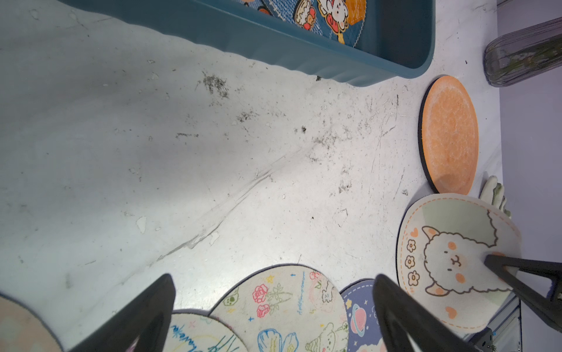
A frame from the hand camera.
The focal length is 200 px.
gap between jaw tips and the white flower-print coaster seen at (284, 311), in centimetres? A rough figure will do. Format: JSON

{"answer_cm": 13}

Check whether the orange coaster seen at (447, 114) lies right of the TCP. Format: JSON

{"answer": true}

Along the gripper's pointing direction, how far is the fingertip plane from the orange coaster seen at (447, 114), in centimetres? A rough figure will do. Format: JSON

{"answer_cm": 30}

